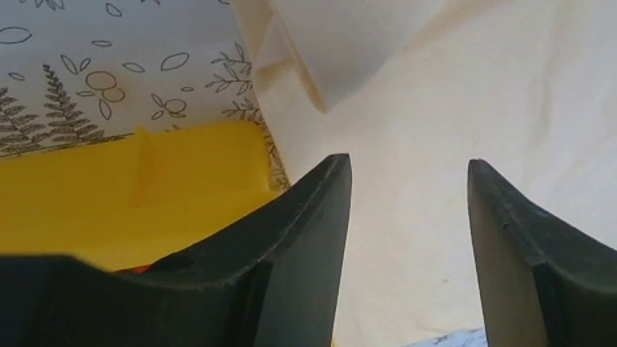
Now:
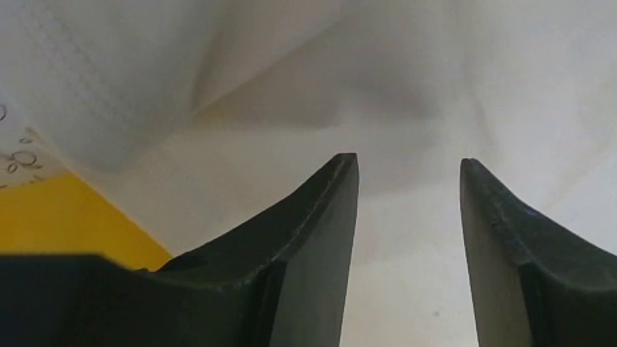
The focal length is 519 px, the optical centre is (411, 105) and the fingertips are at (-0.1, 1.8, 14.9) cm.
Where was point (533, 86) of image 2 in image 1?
[585, 84]
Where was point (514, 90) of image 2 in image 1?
[573, 86]
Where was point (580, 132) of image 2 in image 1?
[600, 122]
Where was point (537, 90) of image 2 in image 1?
[586, 87]
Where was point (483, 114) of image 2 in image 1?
[549, 101]
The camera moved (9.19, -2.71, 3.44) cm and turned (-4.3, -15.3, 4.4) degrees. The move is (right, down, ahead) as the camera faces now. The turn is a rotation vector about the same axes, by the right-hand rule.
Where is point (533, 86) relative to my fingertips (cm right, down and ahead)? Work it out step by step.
Same point in image 1: (585, 84)
Lens distortion: small
With the camera's turn undone = (585, 84) rotated by (4.3, 15.3, -4.4) degrees = (757, 18)
Parallax in x = 757 - 533 = 224 px
Pixels from centre = 757 - 411 = 346 px
Depth = (focal length · move right - pixels from centre · move ahead) / parallax = (519 · 9.19 - 346 · 3.44) / 224 = (4769.61 - 1190.24) / 224 = 3579.37 / 224 = 16.0 cm
Right of the camera = (x - centre x) · depth / focal length = (533 - 411) · 16.0 / 519 = 3.8 cm
Down from the camera = (y - centre y) · depth / focal length = (86 - 105) · 16.0 / 519 = -0.6 cm
Offset = (right, down, depth) - fingertips = (3.8, -0.6, 16.0) - (-0.1, 1.8, 14.9) = (3.9, -2.4, 1.1) cm
Would closing now pinch that exact spot? no
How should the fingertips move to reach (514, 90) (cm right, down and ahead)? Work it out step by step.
Same point in image 1: (573, 86)
Lens distortion: small
With the camera's turn undone = (573, 86) rotated by (4.3, 15.3, -4.4) degrees = (741, 21)
Parallax in x = 741 - 514 = 227 px
Pixels from centre = 741 - 411 = 330 px
Depth = (focal length · move right - pixels from centre · move ahead) / parallax = (519 · 9.19 - 330 · 3.44) / 227 = (4769.61 - 1135.2) / 227 = 3634.41 / 227 = 16.0 cm
Right of the camera = (x - centre x) · depth / focal length = (514 - 411) · 16.0 / 519 = 3.2 cm
Down from the camera = (y - centre y) · depth / focal length = (90 - 105) · 16.0 / 519 = -0.5 cm
Offset = (right, down, depth) - fingertips = (3.2, -0.5, 16.0) - (-0.1, 1.8, 14.9) = (3.3, -2.3, 1.1) cm
Would closing now pinch that exact spot? no
